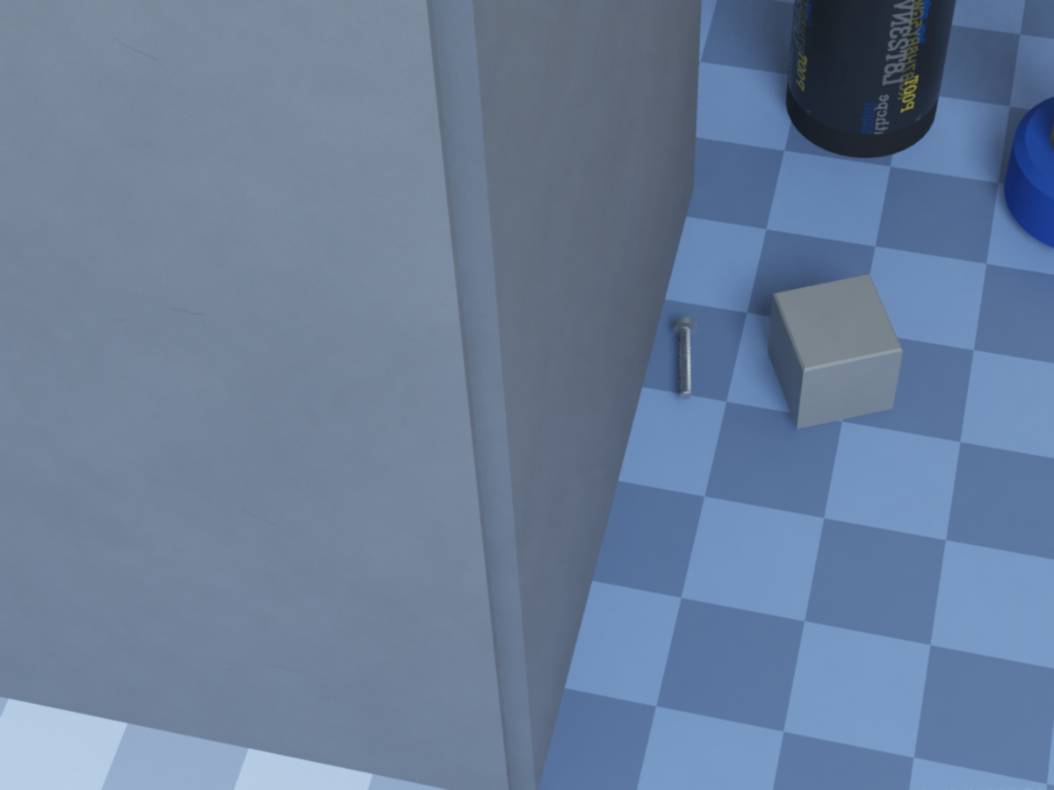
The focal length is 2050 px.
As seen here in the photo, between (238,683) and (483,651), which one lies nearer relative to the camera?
(483,651)

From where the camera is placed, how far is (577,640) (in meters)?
0.75

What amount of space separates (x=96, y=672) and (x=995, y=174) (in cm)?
43.2

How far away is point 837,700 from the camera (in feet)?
2.40

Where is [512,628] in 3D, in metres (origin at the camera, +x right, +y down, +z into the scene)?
(-0.004, 0.071, 0.620)

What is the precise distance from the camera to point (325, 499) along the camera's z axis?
1.898ft

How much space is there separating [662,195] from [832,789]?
0.751 feet

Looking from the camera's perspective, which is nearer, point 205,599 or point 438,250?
point 438,250

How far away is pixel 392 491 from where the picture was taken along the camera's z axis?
22.30 inches

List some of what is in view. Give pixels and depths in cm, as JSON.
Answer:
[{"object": "bolt", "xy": [684, 334], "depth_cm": 82.3}]

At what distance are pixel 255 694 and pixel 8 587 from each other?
0.293ft

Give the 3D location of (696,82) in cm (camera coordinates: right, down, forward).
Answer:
(6.8, -12.5, 82.2)

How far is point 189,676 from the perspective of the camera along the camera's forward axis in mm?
693

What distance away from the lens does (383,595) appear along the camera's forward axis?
61.5 cm

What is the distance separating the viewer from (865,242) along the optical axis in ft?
2.81

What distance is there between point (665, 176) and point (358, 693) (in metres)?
0.23

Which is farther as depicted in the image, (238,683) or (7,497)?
(238,683)

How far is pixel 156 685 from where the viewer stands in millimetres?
706
